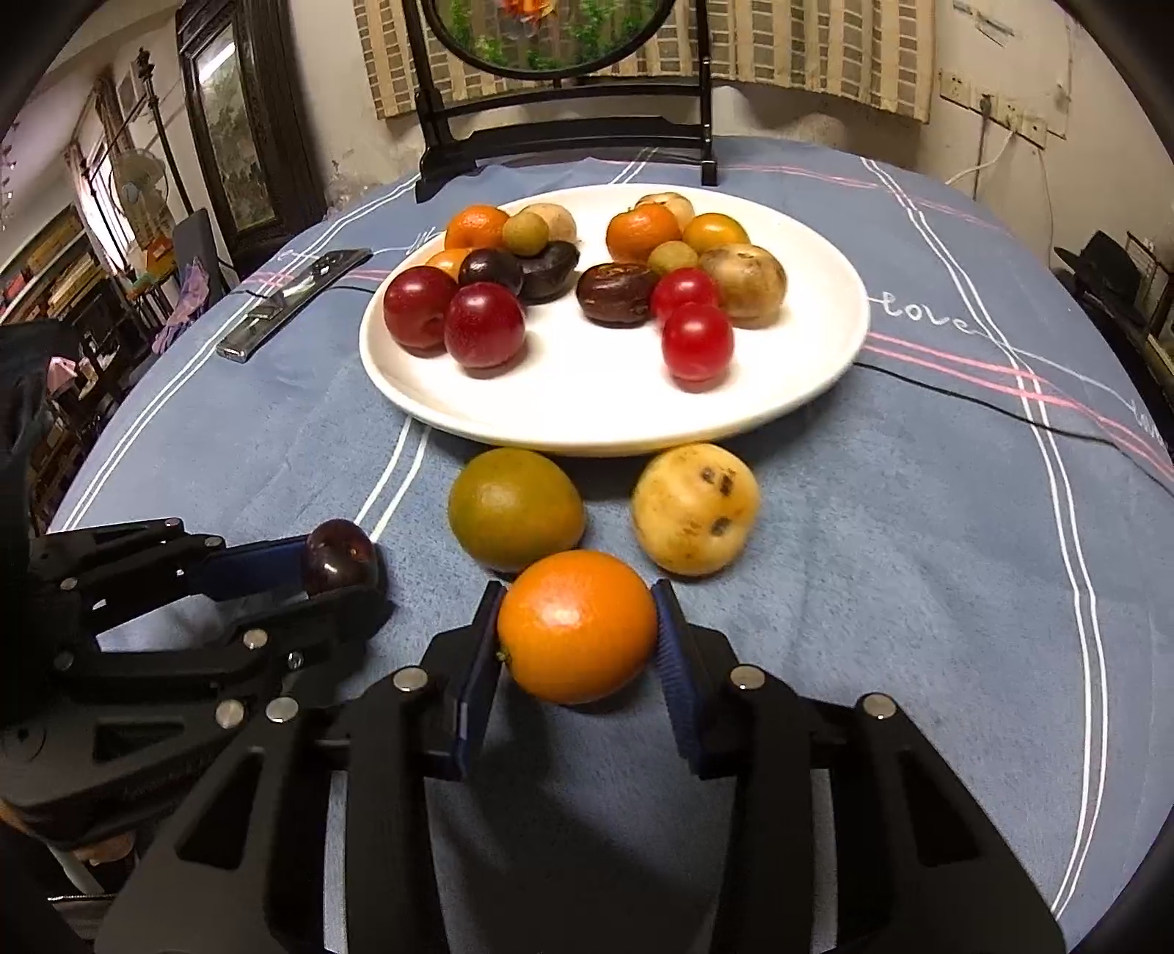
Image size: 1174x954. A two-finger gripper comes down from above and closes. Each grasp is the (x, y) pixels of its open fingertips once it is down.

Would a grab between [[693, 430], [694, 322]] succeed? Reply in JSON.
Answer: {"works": false, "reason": "blocked"}

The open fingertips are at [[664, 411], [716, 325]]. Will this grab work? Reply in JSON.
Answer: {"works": false, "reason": "blocked"}

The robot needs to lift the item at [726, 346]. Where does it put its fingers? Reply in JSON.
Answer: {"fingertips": [[639, 364], [746, 363]]}

